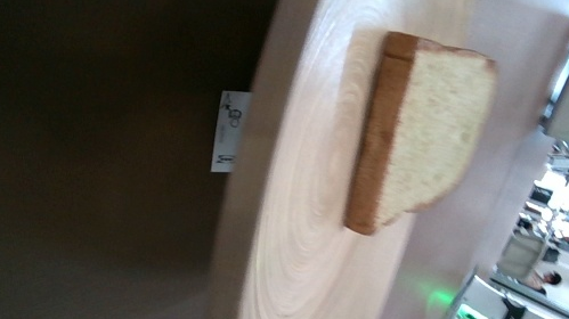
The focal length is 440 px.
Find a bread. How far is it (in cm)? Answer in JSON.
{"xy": [433, 88], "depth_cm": 20.1}
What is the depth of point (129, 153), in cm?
15.9
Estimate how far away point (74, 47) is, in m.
0.128
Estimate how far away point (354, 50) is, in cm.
16.3
